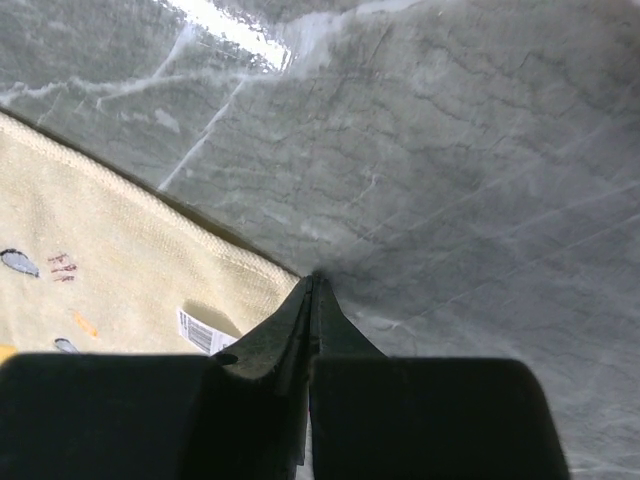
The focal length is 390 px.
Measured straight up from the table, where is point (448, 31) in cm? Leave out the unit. 0.0
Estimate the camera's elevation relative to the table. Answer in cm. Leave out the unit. 10.4
